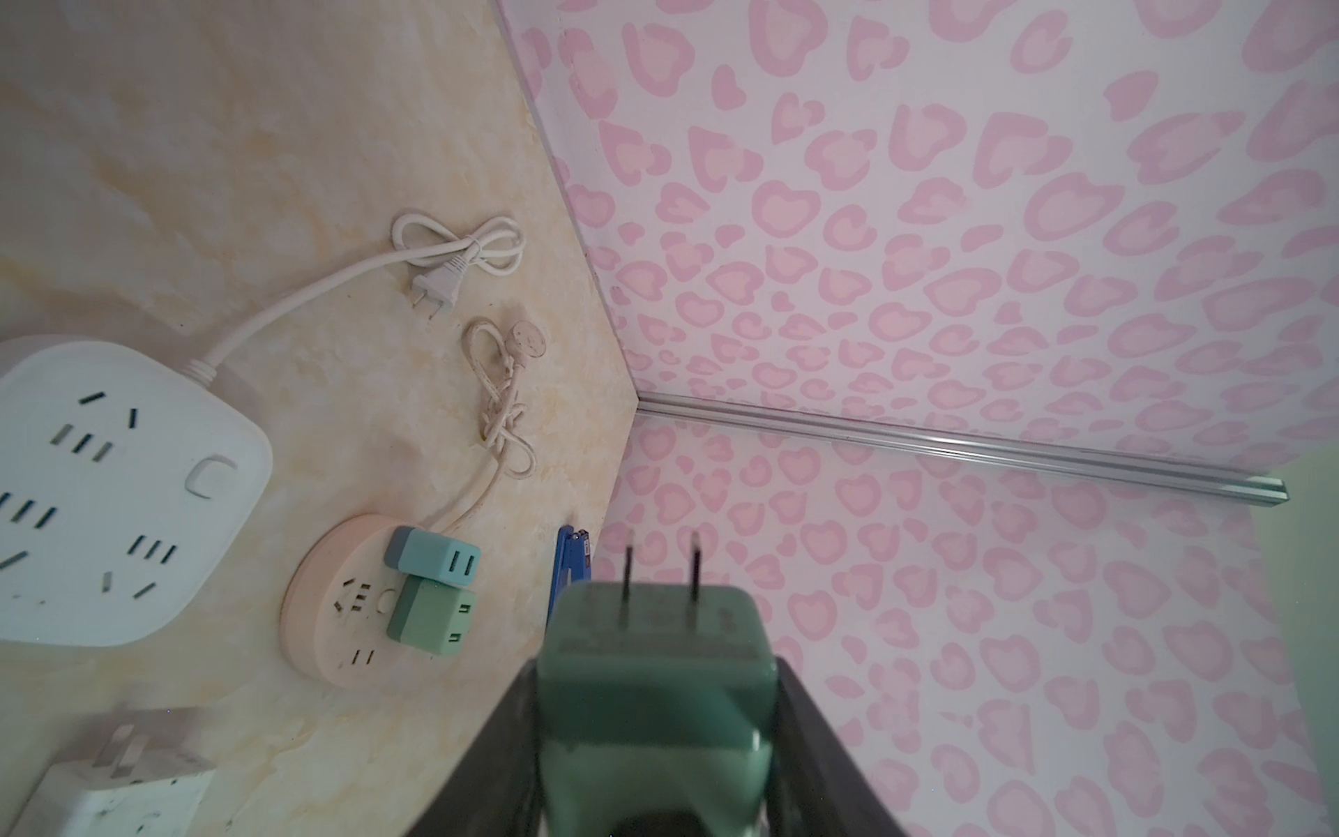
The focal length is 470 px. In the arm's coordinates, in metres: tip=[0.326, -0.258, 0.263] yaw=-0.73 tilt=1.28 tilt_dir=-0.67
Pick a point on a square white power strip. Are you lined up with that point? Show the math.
Square white power strip: at (137, 466)
Spot straight below the gripper: left of the picture
Gap right in the picture ≈ 0.039 m
Gap up in the picture ≈ -0.007 m
Picture right, in the arm's axes = (cos(yaw), sin(yaw)) = (cos(-0.73), sin(-0.73)) = (0.745, -0.667)
Picture up, in the arm's axes = (-sin(yaw), cos(yaw)) = (0.667, 0.745)
Move = gap right × picture right + gap up × picture up = 0.039 × (0.745, -0.667) + (-0.007) × (0.667, 0.745) = (0.024, -0.031) m
Target = tip + move = (0.326, -0.258) + (0.024, -0.031) = (0.350, -0.289) m
Distance to move = √(0.024² + (-0.031)²) = 0.039 m
Lined up (within 0.02 m)? 0.039 ≥ 0.02, so no
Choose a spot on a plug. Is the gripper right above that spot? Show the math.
Plug: at (439, 283)
Spot straight below the gripper: left of the picture
Gap right in the picture ≈ 0.232 m
Gap up in the picture ≈ 0.032 m
Picture right, in the arm's axes = (cos(yaw), sin(yaw)) = (cos(-0.73), sin(-0.73)) = (0.745, -0.667)
Picture up, in the arm's axes = (-sin(yaw), cos(yaw)) = (0.667, 0.745)
Move = gap right × picture right + gap up × picture up = 0.232 × (0.745, -0.667) + 0.032 × (0.667, 0.745) = (0.194, -0.131) m
Target = tip + move = (0.326, -0.258) + (0.194, -0.131) = (0.520, -0.389) m
Distance to move = √(0.194² + (-0.131)²) = 0.234 m
Lined up (within 0.02 m)? 0.234 ≥ 0.02, so no
